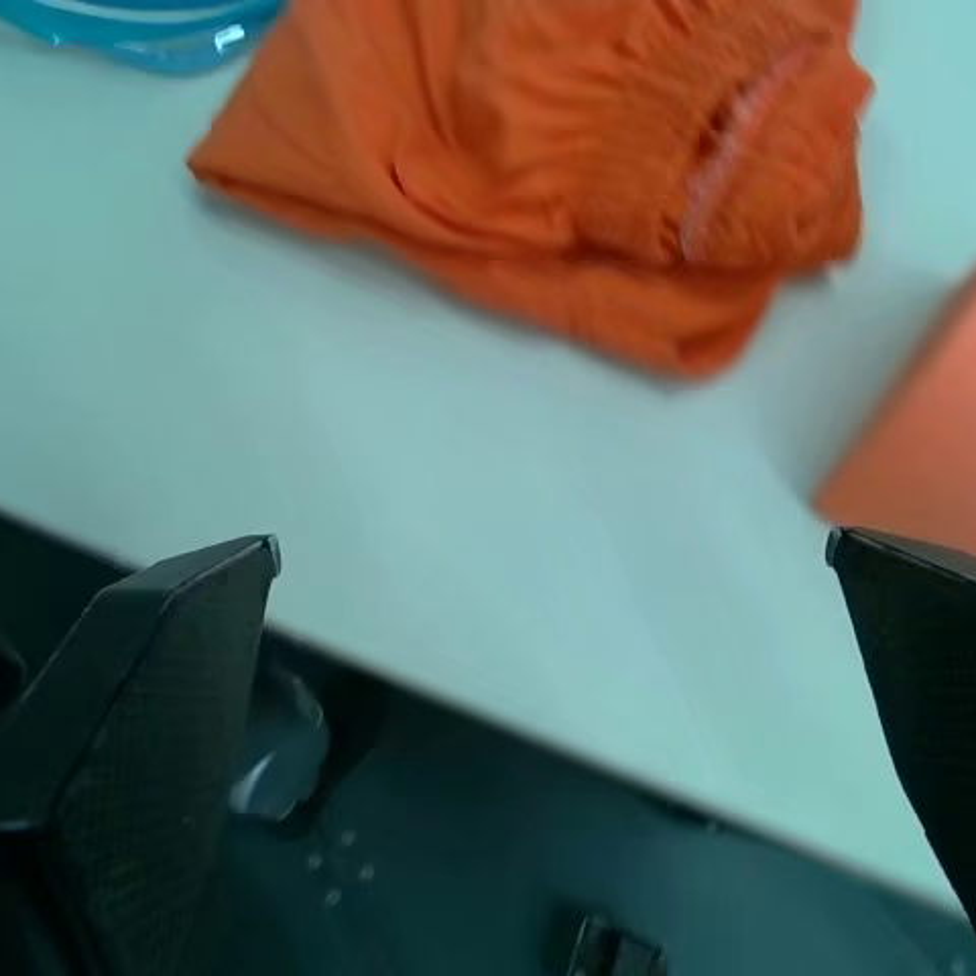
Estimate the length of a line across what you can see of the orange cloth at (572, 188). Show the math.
True size ~ 18.7 cm
Opposite edges: (216, 188), (857, 188)
Apparent size = 857 - 216 = 641 px
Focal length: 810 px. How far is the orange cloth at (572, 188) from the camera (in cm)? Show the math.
Depth = focal length * true size / apparent size = 810 * 18.7 / 641 = 23.6 cm
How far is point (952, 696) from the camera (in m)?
0.078
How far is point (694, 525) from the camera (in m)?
0.230
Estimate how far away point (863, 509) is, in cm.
21.4
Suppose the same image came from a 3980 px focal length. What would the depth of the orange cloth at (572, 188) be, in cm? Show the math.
Depth = focal length * true size / apparent size = 3980 * 18.7 / 641 = 116.1 cm
